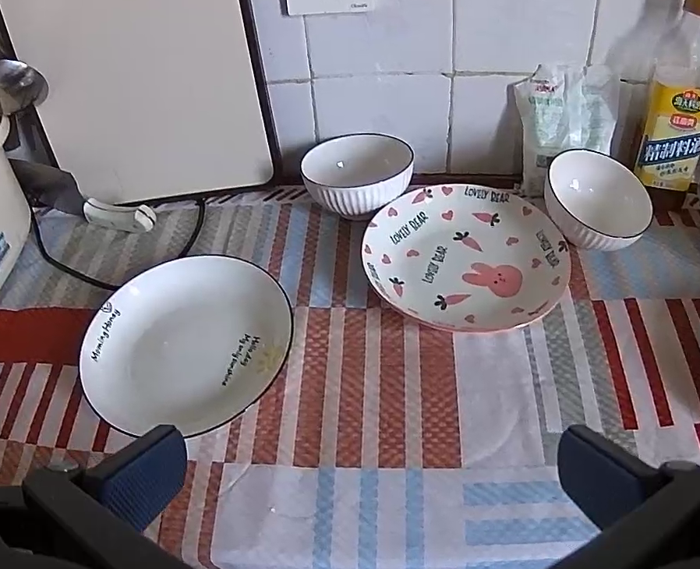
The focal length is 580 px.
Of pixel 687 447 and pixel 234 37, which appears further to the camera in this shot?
pixel 234 37

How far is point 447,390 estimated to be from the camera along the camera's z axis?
480 millimetres

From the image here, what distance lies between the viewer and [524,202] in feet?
1.91

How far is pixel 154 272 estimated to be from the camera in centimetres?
56.1

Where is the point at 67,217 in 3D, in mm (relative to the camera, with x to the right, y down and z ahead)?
(-359, -87, 674)

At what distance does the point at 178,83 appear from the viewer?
0.56 m

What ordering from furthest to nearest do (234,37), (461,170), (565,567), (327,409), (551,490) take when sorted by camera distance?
(461,170) > (234,37) > (327,409) > (551,490) > (565,567)

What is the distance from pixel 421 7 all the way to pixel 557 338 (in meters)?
0.35

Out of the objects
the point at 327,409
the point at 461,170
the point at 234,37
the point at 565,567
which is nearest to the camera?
the point at 565,567

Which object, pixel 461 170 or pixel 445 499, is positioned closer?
pixel 445 499

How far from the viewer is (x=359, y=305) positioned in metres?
0.55

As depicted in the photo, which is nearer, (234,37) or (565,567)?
(565,567)

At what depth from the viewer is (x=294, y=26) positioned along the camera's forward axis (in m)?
0.55

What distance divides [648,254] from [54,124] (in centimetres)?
67.7

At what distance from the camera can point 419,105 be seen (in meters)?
0.62

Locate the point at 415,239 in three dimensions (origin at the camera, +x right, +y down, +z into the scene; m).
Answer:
(0.067, -0.046, 0.588)

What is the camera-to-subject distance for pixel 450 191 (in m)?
0.61

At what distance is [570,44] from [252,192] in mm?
396

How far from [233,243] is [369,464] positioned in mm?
296

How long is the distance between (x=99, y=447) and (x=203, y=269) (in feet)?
0.66

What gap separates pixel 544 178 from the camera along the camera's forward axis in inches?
24.17

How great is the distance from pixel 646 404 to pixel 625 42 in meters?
0.37

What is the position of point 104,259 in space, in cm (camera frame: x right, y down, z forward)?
(-28.0, -2.9, 62.0)
